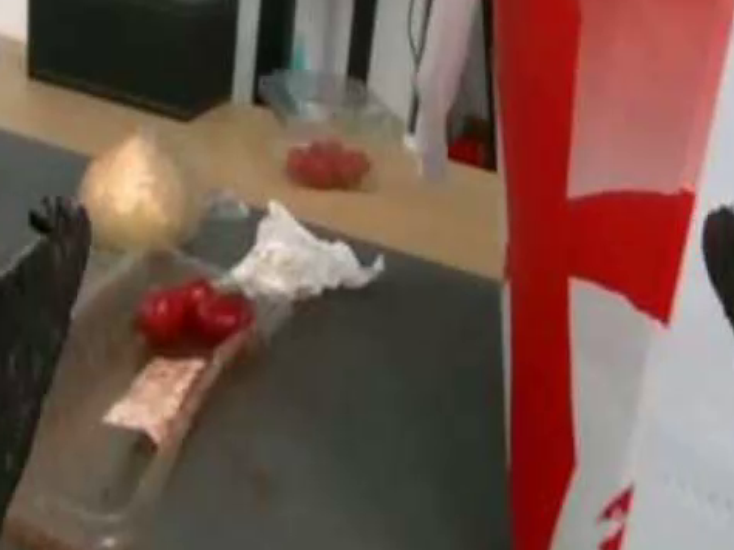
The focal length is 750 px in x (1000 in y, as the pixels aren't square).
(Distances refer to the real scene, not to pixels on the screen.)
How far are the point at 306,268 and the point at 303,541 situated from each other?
0.212 m

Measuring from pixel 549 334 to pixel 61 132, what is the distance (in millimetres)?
576

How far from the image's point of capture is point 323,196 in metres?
0.698

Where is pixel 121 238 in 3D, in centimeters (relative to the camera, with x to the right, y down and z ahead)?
(-17.2, -2.0, 51.7)

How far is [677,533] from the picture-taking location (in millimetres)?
248

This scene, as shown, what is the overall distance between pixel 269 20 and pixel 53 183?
0.470m

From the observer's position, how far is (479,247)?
0.654 m

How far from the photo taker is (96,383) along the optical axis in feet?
1.310

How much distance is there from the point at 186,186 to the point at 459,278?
0.218m

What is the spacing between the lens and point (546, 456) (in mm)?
286

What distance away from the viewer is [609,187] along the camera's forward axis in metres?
0.251

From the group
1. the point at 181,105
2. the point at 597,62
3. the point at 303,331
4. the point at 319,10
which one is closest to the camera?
the point at 597,62

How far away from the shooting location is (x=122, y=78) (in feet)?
2.631

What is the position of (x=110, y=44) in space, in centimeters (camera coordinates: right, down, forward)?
(-27.8, -18.8, 79.4)

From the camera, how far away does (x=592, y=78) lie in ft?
0.843

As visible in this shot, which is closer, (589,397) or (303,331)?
(589,397)

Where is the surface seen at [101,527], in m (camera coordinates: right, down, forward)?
(-0.109, 0.077, 0.305)

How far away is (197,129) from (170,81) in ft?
0.156

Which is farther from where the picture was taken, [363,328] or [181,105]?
[181,105]

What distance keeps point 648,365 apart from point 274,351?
0.878 ft

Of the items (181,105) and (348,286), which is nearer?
(348,286)

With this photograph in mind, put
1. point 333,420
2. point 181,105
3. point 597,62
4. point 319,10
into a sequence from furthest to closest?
point 319,10, point 181,105, point 333,420, point 597,62

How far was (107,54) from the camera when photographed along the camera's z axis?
0.799 metres
